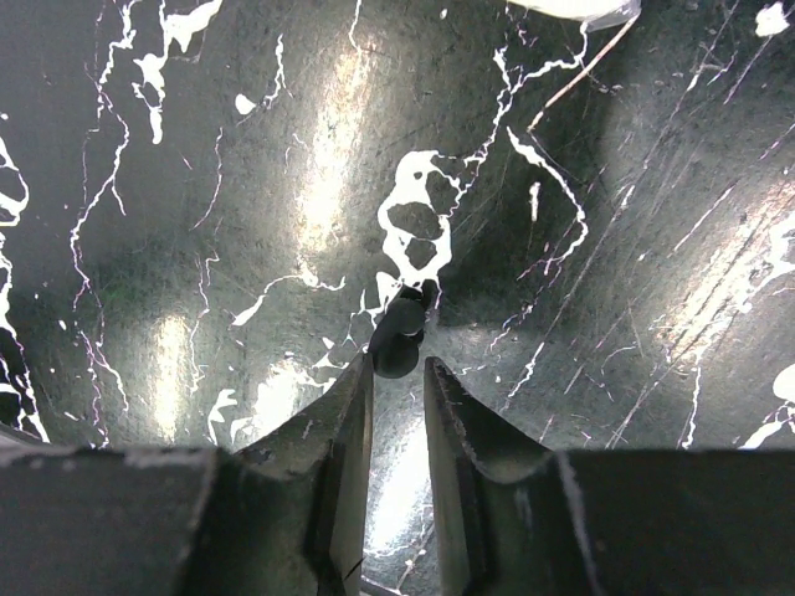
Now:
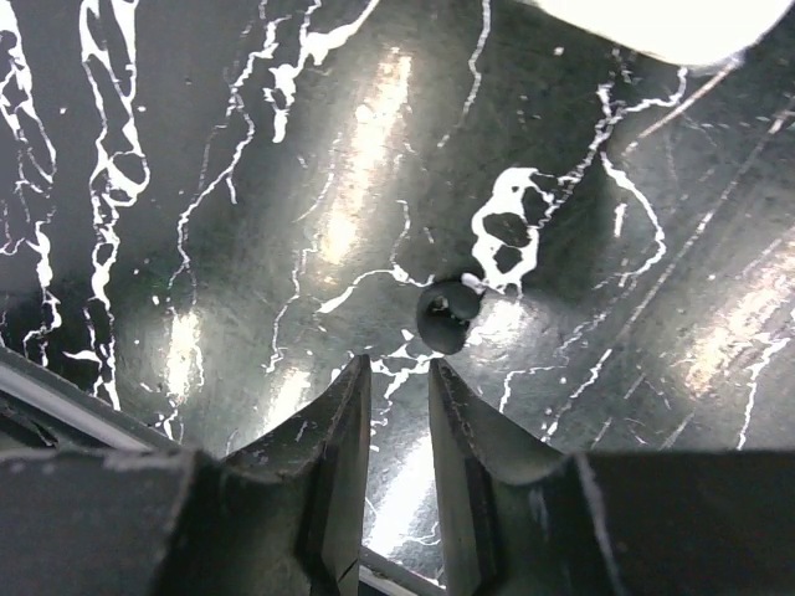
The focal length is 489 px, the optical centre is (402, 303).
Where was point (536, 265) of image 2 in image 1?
[451, 257]
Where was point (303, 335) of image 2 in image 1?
[221, 351]
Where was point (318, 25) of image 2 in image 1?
[176, 5]
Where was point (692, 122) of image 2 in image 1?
[600, 84]
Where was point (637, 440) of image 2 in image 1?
[584, 436]
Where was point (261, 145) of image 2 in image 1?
[140, 148]
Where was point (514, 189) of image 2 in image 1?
[417, 175]
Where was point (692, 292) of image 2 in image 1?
[622, 274]
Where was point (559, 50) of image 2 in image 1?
[444, 12]
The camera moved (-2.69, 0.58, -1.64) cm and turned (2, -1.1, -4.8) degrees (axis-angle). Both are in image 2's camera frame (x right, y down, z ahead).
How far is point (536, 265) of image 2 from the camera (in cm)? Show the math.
In image 1: (451, 257)
Lens distortion: small
With the camera's turn undone = (451, 257) rotated by (-2, 1.1, 4.8) degrees = (463, 279)
Disparity in x = 463 - 536 = -73 px
Pixels from centre = 463 - 402 = 61 px
Depth = (focal length * move right - pixels from centre * move ahead) / disparity = (489 * (-2.69) - 61 * (-1.64)) / (-73) = (-1315.41 - (-100.04)) / (-73) = -1215.37 / (-73) = 16.6 cm
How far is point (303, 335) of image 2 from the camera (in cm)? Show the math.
In image 1: (221, 351)
Lens distortion: small
With the camera's turn undone = (221, 351) rotated by (-2, 1.1, 4.8) degrees = (227, 353)
Disparity in x = 227 - 303 = -76 px
Pixels from centre = 227 - 402 = -175 px
Depth = (focal length * move right - pixels from centre * move ahead) / disparity = (489 * (-2.69) - (-175) * (-1.64)) / (-76) = (-1315.41 - 287) / (-76) = -1602.41 / (-76) = 21.1 cm
